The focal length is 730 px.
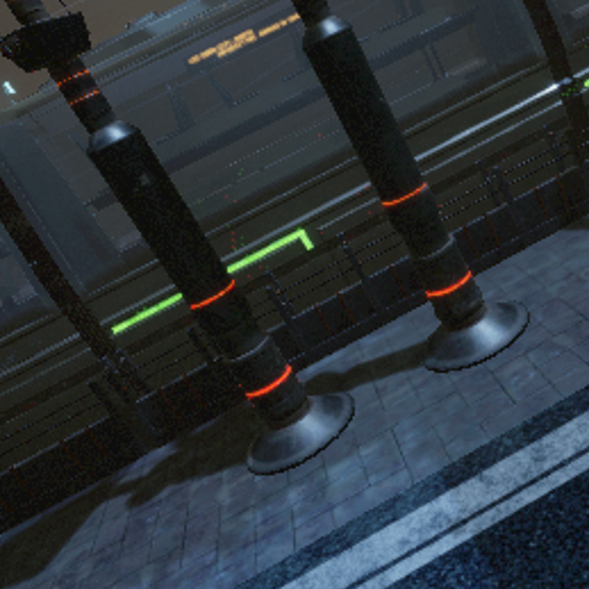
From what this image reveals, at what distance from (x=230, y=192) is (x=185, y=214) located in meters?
3.60

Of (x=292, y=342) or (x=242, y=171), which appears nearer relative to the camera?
(x=292, y=342)

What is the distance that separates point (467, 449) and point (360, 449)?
144 centimetres

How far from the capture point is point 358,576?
6119 millimetres

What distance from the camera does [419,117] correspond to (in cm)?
1368

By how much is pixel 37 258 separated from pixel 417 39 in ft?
21.9

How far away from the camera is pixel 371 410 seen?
8.52 meters

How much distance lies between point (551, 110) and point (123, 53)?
21.7 feet

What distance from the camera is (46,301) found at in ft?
38.3

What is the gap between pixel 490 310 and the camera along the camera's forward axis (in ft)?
27.9

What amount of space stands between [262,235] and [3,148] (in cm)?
381

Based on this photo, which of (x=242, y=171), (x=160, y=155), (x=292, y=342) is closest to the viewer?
(x=292, y=342)

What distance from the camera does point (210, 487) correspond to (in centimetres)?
899

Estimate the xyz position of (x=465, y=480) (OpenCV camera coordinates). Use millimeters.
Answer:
(1559, 1694, 6409)

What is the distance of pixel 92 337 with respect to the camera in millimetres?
12262

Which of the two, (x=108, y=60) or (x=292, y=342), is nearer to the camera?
(x=292, y=342)

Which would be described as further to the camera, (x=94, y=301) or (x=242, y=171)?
(x=242, y=171)

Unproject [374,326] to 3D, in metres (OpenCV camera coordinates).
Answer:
(1.21, 0.46, 10.57)

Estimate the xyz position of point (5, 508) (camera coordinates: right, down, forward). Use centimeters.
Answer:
(-376, 293, 1107)

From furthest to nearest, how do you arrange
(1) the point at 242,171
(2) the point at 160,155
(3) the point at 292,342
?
(1) the point at 242,171 > (2) the point at 160,155 > (3) the point at 292,342

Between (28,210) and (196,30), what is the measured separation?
837 cm

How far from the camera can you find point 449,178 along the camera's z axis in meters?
11.5

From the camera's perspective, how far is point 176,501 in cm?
915
